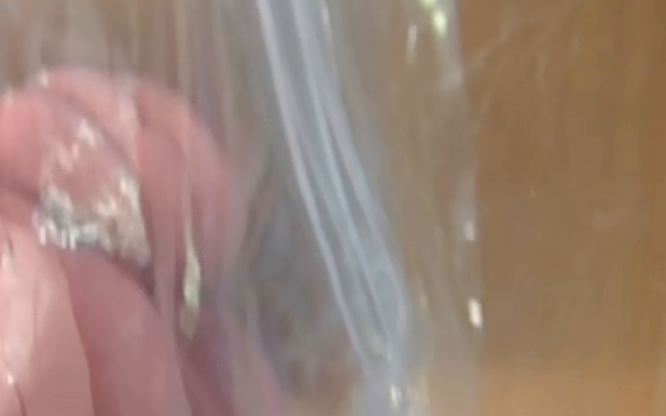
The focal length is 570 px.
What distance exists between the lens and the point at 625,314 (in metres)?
0.140

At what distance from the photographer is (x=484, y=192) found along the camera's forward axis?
0.133m

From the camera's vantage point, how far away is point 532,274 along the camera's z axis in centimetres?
13.7

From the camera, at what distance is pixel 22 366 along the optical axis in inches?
3.08

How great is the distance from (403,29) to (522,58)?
0.077 feet

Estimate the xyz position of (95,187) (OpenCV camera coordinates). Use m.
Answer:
(-0.040, -0.003, 0.091)

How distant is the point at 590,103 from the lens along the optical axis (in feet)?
0.440

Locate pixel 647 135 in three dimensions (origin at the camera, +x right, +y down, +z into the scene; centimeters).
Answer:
(5.7, -1.3, 13.6)

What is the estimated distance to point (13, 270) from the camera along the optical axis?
8.0cm

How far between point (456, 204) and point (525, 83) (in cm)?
2.6

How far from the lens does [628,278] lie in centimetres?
13.9

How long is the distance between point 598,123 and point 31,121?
0.110m

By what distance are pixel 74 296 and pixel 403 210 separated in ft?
0.234

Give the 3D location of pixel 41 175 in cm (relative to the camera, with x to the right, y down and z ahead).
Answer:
(-4.9, -0.5, 8.8)

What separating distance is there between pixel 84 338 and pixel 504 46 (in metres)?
0.098

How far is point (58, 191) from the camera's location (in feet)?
0.289

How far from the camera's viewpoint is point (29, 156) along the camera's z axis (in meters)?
0.088
